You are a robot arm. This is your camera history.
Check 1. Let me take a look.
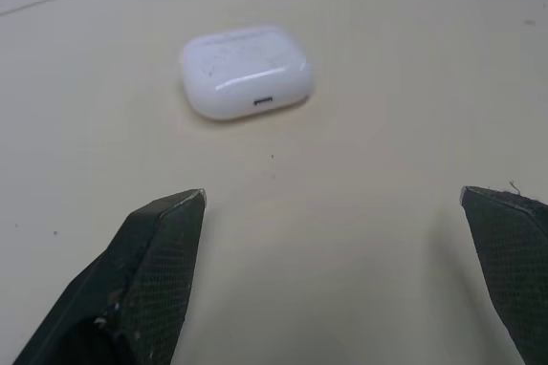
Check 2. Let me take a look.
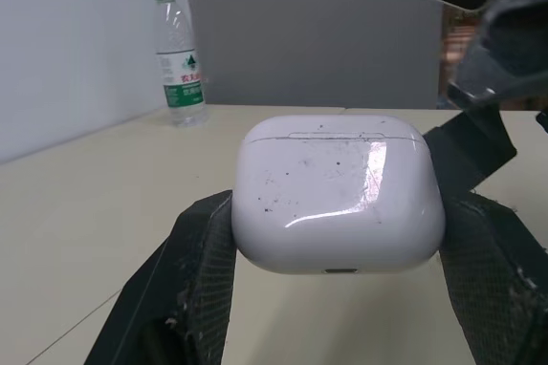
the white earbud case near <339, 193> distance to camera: 83 mm.
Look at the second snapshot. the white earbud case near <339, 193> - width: 48 mm.
